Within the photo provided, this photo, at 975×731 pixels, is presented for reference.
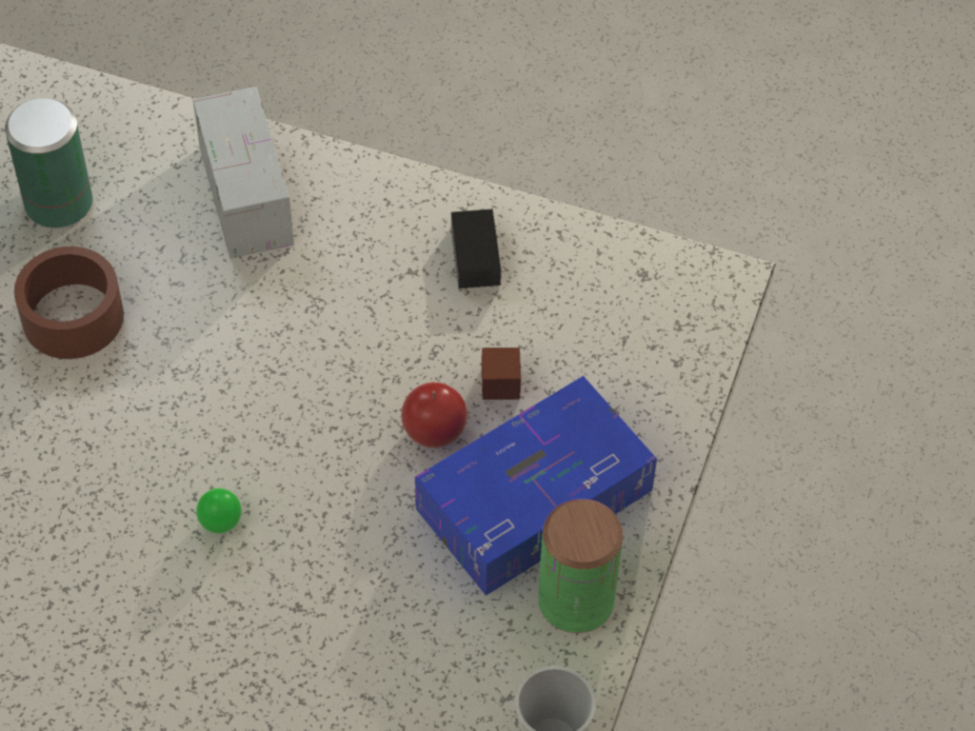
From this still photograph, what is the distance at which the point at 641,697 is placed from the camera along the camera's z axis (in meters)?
2.72

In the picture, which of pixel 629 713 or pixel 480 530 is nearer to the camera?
pixel 480 530

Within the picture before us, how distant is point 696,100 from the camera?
324.8cm

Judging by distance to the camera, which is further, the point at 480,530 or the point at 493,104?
the point at 493,104

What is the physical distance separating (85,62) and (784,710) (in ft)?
4.57

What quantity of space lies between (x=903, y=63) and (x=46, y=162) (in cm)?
160.7

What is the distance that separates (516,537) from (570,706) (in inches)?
6.07

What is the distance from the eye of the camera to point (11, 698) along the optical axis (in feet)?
6.19

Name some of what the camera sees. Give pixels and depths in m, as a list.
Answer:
- can (579, 565): 1.828 m
- ball (218, 510): 1.947 m

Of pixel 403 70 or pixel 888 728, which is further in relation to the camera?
pixel 403 70

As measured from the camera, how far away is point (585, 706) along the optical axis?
72.09 inches

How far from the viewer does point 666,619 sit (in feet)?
9.11

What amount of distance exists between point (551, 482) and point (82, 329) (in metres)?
0.46

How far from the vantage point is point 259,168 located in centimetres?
211.1

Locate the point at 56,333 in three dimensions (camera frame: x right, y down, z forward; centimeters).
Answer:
(-39.2, -2.9, 204.3)

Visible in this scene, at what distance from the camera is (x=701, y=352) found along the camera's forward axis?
2.09m

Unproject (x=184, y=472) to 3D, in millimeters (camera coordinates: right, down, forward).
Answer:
(-271, 96, 2011)

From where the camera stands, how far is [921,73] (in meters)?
3.28
